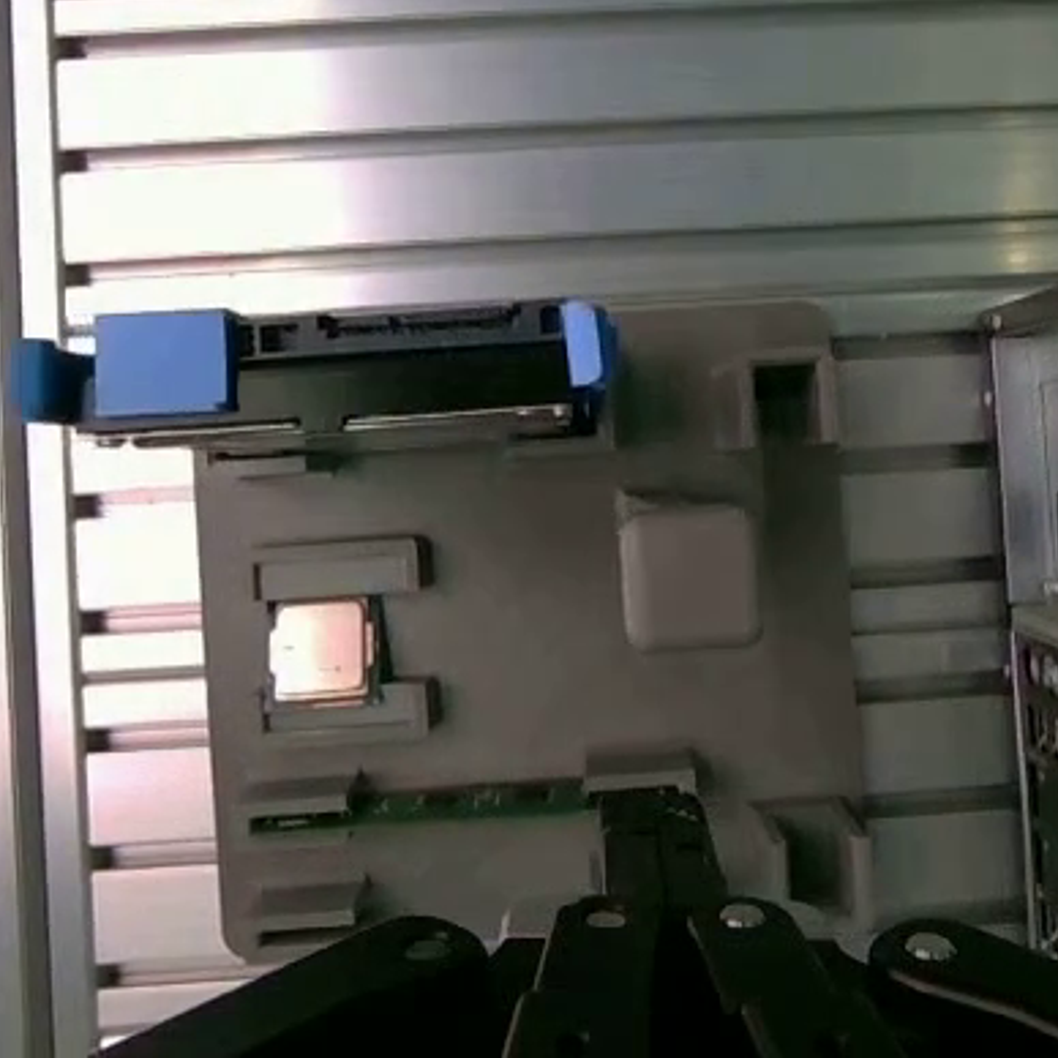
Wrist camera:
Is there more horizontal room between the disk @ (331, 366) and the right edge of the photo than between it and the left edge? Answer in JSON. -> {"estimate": "yes"}
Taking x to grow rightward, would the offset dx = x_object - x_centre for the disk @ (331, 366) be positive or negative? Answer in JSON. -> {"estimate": "negative"}
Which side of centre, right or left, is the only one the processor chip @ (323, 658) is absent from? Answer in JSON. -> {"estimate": "right"}
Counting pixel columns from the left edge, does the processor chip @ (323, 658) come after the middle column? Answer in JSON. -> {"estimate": "no"}
